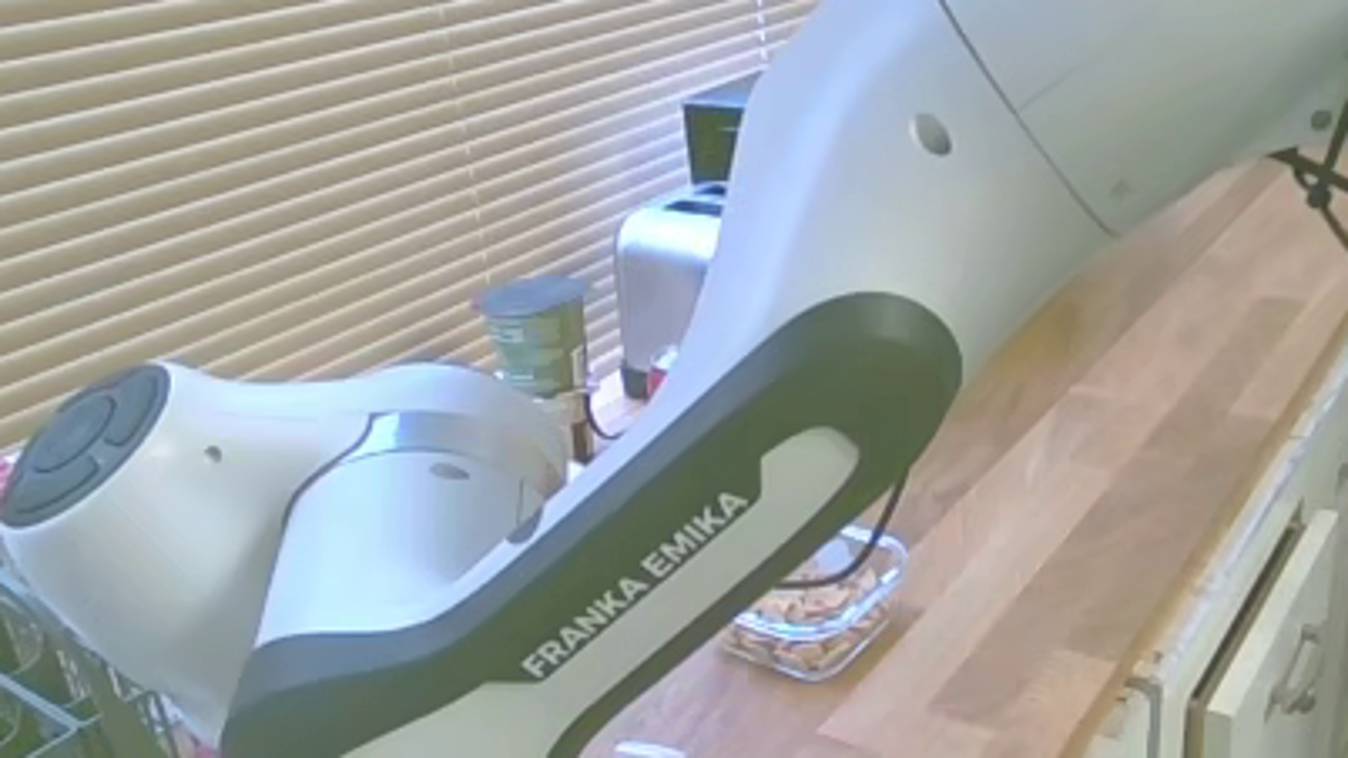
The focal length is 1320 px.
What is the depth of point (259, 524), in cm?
44.8
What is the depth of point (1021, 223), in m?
0.351
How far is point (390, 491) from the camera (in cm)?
42.5
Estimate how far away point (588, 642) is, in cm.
36.8
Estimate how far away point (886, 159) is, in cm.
34.2
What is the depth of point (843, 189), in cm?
34.4
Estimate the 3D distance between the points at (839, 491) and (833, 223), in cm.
7.2
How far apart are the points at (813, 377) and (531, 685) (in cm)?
12.3
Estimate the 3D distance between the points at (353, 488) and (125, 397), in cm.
8.3
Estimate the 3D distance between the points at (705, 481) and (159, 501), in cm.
19.8
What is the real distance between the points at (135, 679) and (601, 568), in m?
0.218
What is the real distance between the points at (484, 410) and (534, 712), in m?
0.126
